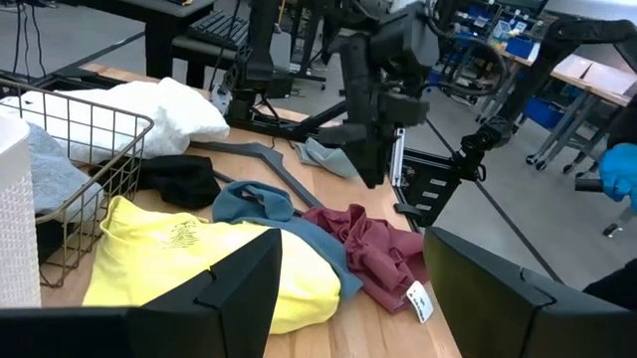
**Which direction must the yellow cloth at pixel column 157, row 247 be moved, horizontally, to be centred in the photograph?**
right

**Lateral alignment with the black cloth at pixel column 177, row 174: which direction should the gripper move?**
left

